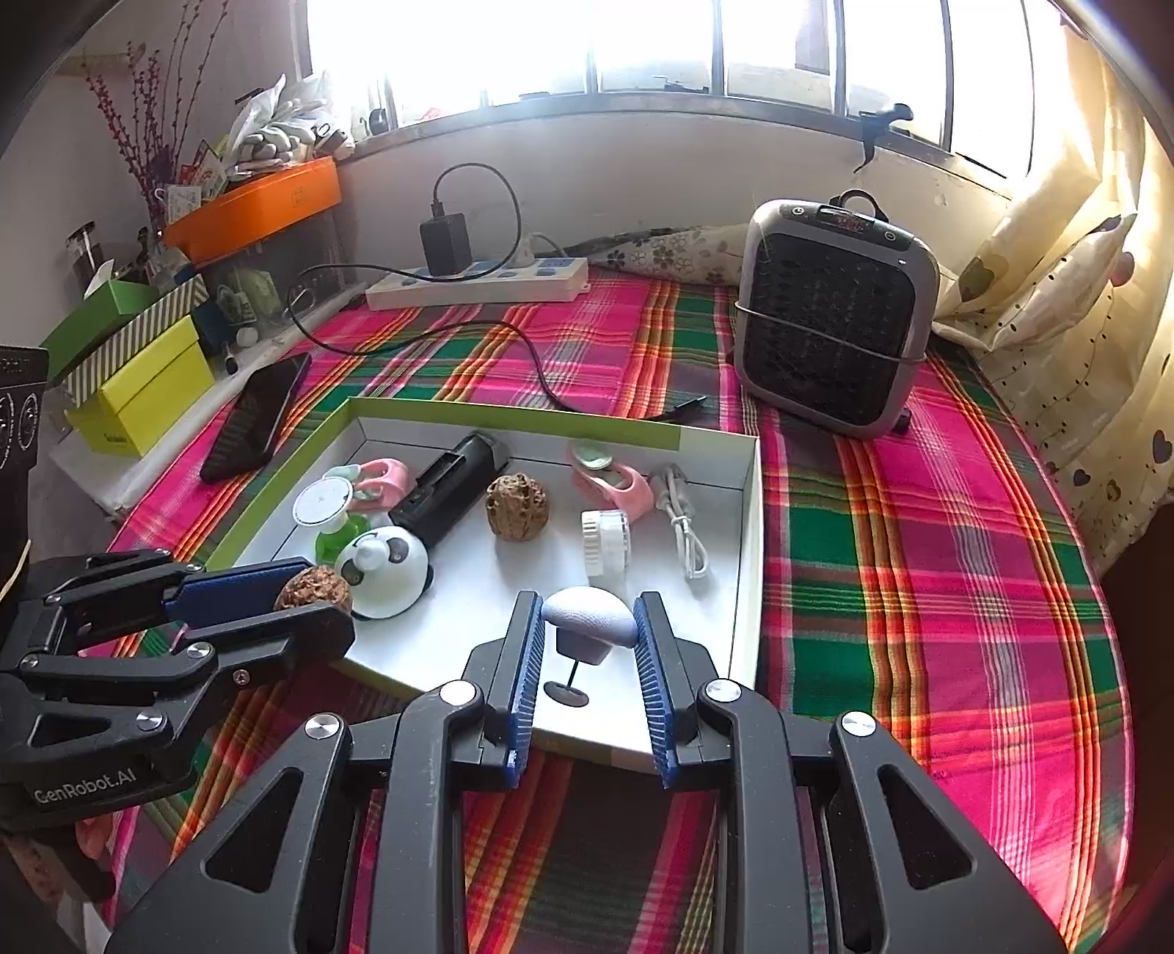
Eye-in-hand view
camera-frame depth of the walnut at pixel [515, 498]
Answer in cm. 19 cm.
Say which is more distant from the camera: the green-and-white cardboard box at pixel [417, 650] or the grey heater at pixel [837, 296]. The grey heater.
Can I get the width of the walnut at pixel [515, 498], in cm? 3 cm.
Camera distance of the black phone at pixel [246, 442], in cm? 28 cm.
